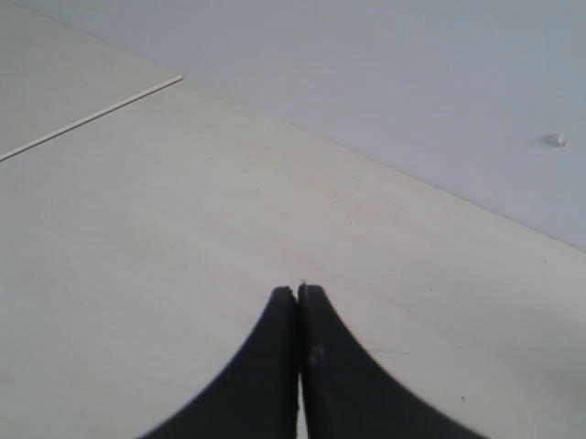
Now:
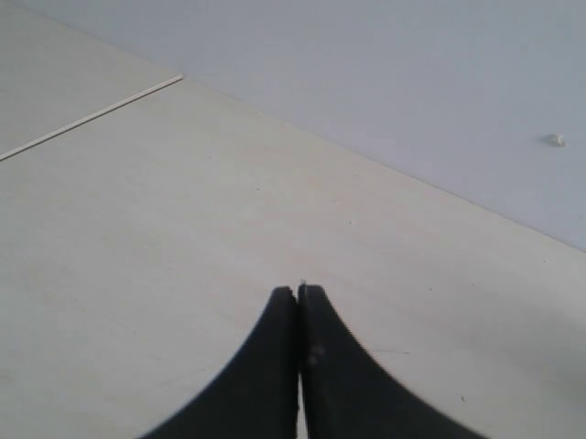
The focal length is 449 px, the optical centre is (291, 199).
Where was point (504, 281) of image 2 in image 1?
[504, 281]
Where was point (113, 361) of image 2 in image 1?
[115, 363]
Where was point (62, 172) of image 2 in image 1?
[63, 172]
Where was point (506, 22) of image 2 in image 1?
[507, 23]
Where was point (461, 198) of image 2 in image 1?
[461, 199]
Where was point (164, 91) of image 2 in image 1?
[164, 91]
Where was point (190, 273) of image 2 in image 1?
[191, 274]
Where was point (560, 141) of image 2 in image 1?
[561, 141]
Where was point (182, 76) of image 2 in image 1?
[182, 76]
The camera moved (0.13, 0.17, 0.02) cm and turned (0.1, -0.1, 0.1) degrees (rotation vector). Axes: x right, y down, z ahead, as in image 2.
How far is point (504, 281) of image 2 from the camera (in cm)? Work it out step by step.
Match in image 1: (504, 281)
Lens distortion: small
Without the rotation = (504, 281) rotated by (-0.1, 0.1, -0.1) degrees = (505, 282)
Disparity in x = 505 - 504 = 1 px, too small to triangulate
Estimated depth ≈ 51.0 cm
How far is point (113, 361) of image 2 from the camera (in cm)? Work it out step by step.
Match in image 1: (115, 363)
Lens distortion: small
Without the rotation = (115, 363) rotated by (-0.1, 0.1, -0.1) degrees = (116, 364)
Disparity in x = 116 - 113 = 3 px, too small to triangulate
Estimated depth ≈ 29.3 cm
